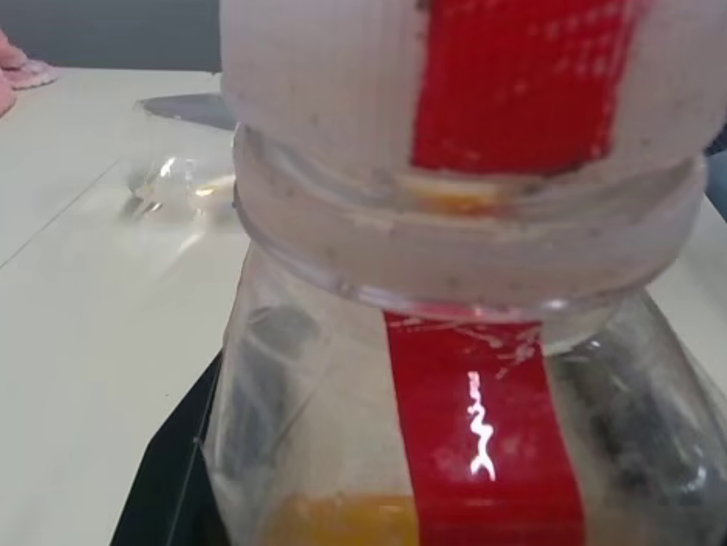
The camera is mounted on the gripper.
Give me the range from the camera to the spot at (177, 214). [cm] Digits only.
37.1
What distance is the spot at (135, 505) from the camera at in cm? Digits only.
6.3
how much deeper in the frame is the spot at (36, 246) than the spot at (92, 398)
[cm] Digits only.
9.9
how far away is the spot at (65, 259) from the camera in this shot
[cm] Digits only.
33.4
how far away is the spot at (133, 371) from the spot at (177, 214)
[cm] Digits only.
13.8
